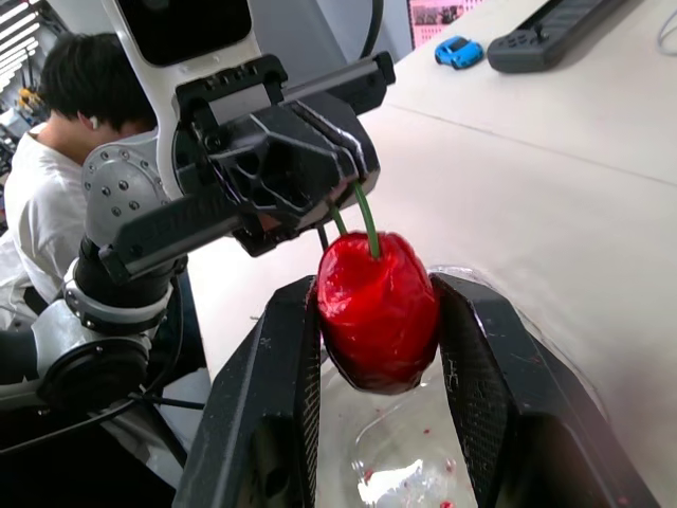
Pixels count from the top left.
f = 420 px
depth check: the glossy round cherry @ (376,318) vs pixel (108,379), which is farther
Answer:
It's pixel (108,379).
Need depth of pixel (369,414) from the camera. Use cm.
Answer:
I'd say 29.2 cm.
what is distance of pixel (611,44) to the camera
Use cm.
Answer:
Somewhere near 45.2 cm.
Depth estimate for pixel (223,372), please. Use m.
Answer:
0.065 m or so.
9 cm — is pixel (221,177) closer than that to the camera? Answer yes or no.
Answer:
No
